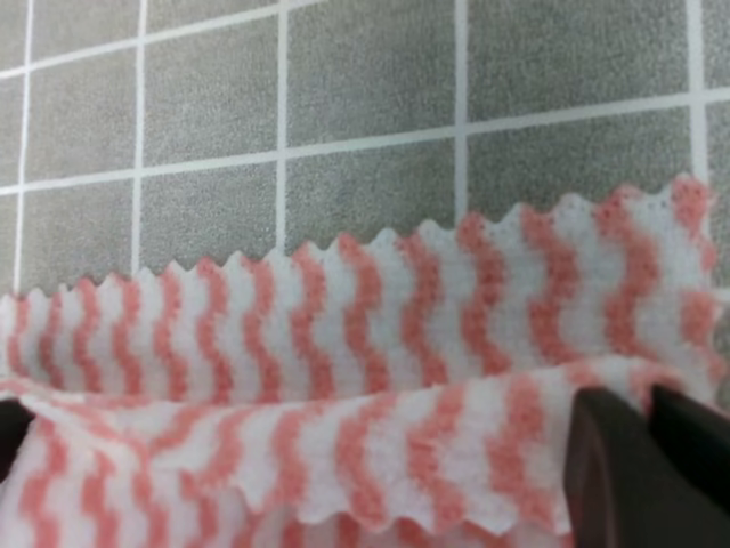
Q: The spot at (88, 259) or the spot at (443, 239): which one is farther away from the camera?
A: The spot at (88, 259).
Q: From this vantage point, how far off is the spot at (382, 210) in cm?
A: 16.4 cm.
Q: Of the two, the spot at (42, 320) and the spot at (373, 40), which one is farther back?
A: The spot at (42, 320).
